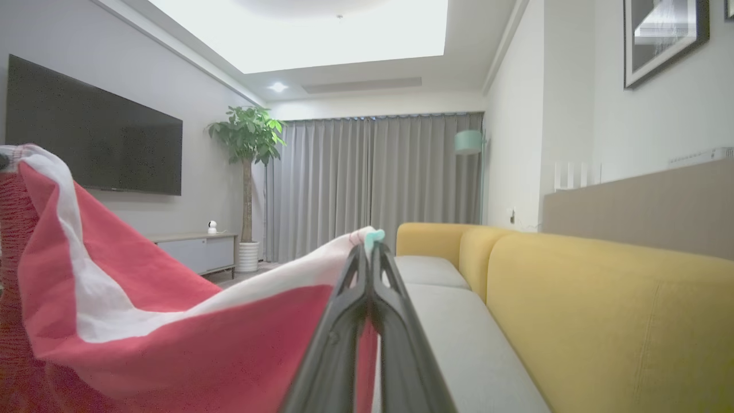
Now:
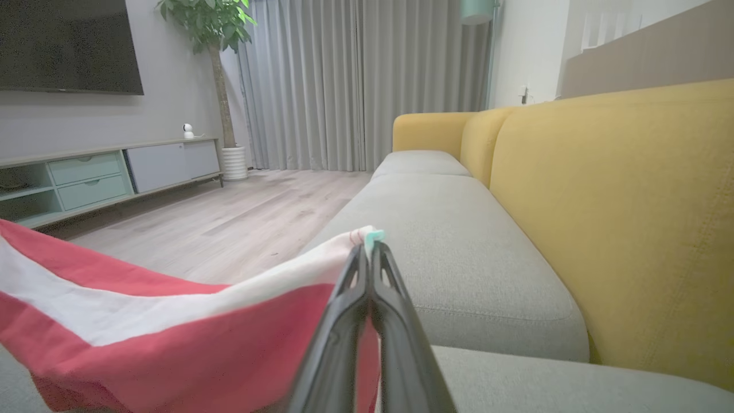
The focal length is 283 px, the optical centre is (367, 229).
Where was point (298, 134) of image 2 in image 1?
[309, 233]
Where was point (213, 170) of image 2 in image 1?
[228, 263]
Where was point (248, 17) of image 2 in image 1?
[279, 139]
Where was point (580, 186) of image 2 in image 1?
[556, 321]
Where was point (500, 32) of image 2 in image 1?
[488, 162]
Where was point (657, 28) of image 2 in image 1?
[609, 186]
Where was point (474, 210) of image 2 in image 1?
[472, 329]
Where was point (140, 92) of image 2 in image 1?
[178, 193]
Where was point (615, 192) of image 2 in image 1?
[579, 332]
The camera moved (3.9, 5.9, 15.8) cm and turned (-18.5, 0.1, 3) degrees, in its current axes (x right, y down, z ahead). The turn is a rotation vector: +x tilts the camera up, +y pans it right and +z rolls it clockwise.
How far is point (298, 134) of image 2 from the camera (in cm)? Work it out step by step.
In image 1: (309, 233)
Lens distortion: small
Corrected for the turn = (309, 233) rotated by (18.5, -0.1, -3) degrees = (304, 142)
Parallax in y = 142 - 134 = 8 px, too small to triangulate
Depth by eye ~ 371.7 cm
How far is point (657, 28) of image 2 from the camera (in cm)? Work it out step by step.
In image 1: (609, 186)
Lens distortion: too large to triangulate
Depth by eye ~ 74.5 cm
